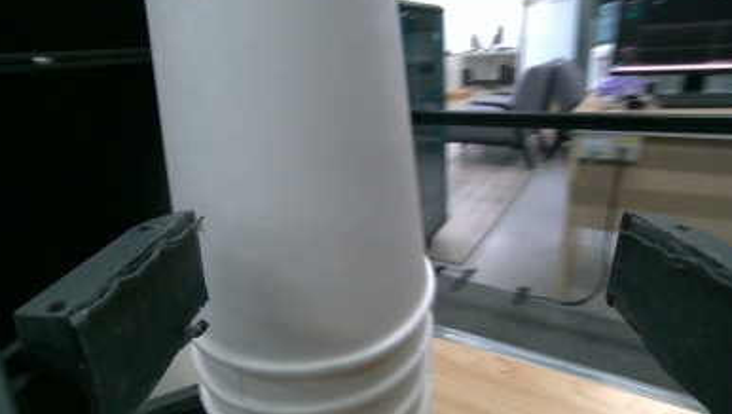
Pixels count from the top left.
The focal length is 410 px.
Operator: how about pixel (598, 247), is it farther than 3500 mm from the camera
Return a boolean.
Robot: false
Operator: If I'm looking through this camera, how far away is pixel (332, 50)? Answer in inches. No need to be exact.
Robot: Pixel (332, 50) lies at roughly 4 in from the camera.
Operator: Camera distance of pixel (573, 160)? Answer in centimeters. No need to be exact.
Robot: Relative to the camera, pixel (573, 160) sits at a depth of 141 cm.
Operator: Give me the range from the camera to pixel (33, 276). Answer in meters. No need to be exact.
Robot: The camera is separated from pixel (33, 276) by 0.97 m.
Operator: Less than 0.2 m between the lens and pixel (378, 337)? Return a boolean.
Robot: true
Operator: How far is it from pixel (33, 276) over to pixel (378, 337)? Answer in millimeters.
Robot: The segment joining pixel (33, 276) and pixel (378, 337) has a length of 1168 mm.
